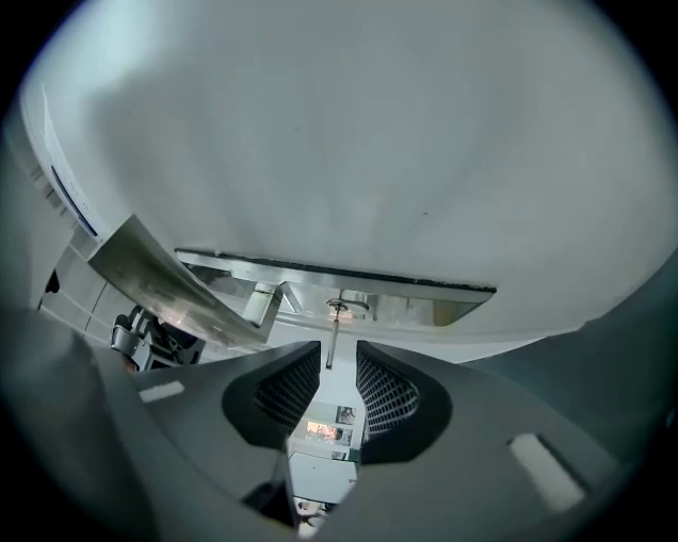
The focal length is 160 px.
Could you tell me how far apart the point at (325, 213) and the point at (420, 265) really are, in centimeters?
7.5 cm
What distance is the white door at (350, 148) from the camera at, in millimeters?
57 mm
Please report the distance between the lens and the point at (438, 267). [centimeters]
10.7 cm
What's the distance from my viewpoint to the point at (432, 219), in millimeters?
78 mm
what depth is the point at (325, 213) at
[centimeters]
8.7 cm
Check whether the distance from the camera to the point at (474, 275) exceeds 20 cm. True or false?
false
